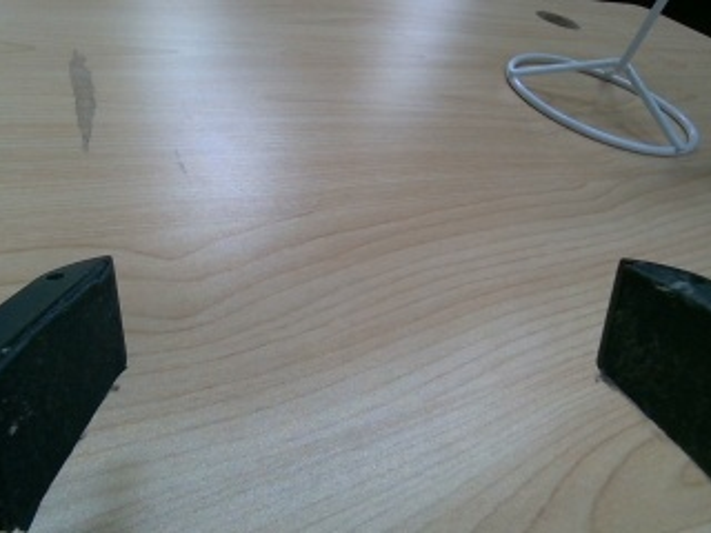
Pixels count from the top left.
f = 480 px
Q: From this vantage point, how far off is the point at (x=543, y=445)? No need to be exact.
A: 14 cm
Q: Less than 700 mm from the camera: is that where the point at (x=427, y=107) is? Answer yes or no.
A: Yes
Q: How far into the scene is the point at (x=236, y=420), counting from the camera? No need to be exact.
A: 12 cm
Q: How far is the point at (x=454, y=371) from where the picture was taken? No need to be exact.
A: 15 cm
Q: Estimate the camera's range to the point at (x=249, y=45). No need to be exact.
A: 29 cm
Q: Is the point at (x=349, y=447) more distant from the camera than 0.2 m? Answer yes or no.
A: No
